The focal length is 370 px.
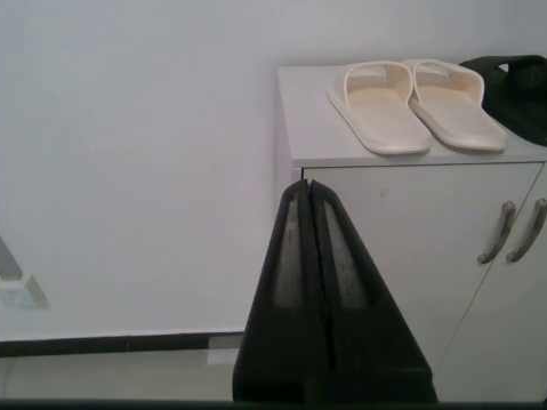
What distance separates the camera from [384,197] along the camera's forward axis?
0.335 m

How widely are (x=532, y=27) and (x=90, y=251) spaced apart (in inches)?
30.96

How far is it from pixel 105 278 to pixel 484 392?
0.703 m

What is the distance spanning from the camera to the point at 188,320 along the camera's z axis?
0.804 metres

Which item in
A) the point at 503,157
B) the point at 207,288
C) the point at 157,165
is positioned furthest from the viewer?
the point at 207,288

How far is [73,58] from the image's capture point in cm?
48.2

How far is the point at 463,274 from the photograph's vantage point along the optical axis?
0.413 meters

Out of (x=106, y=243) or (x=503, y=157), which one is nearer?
(x=503, y=157)

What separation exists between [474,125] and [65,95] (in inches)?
19.78

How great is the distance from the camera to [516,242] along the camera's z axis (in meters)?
0.386

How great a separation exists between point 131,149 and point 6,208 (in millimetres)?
243

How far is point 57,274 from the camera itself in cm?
69.7

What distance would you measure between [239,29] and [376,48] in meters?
0.188

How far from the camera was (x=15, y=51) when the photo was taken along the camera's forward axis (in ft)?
1.547

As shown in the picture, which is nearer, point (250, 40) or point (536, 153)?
point (536, 153)

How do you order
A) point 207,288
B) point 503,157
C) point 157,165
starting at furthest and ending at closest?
point 207,288
point 157,165
point 503,157

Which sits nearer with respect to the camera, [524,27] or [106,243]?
[524,27]

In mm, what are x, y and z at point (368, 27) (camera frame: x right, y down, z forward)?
(126, -236, 492)

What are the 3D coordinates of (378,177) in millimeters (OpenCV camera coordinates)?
(91, -24, 321)

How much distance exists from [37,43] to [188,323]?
1.928 ft

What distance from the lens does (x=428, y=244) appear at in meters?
0.379

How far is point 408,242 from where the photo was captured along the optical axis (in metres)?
0.374

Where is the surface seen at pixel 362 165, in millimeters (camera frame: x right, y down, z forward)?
(75, -34, 311)
